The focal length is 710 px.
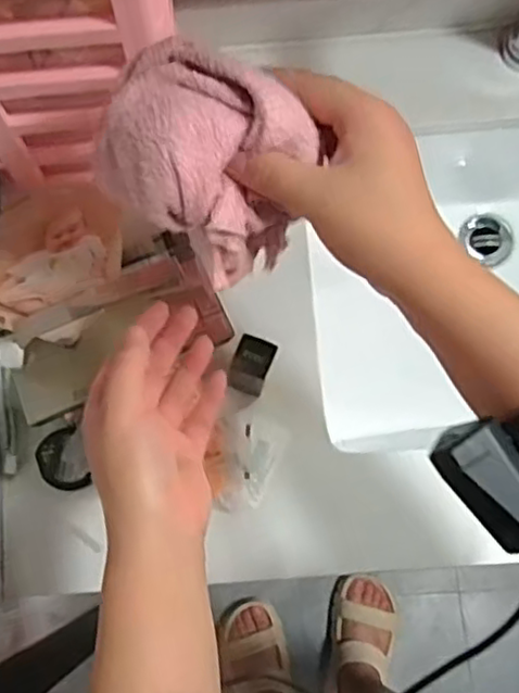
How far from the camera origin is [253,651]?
1.261 metres

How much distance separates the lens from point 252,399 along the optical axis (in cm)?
59.9

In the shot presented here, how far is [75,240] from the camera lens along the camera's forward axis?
60.0 cm

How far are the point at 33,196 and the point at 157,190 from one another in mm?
312

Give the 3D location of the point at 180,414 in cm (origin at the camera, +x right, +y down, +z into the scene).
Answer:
(-5.4, 4.6, 47.7)

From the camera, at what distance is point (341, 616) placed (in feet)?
4.283

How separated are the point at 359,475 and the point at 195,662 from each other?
258 millimetres

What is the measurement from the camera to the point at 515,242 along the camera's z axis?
824mm

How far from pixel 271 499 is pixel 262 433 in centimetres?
5.5

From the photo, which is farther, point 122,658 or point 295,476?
point 295,476

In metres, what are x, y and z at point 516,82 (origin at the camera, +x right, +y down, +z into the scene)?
(0.231, -0.238, 0.674)

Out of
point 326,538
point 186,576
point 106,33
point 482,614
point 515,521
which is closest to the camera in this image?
point 515,521

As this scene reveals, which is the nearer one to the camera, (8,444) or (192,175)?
(192,175)

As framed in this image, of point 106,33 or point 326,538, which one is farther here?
point 326,538

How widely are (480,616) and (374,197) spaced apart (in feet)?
3.848

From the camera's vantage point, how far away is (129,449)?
0.394 metres

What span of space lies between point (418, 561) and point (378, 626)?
2.596 feet

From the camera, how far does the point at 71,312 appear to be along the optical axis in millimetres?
548

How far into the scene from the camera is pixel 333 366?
926 mm

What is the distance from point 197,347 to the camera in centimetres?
48.8

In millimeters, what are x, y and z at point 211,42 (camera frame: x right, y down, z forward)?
(-46, -275, 660)

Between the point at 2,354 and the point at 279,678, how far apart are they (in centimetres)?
93.4

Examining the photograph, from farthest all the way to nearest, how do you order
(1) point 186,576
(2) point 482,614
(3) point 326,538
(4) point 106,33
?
(2) point 482,614, (3) point 326,538, (4) point 106,33, (1) point 186,576
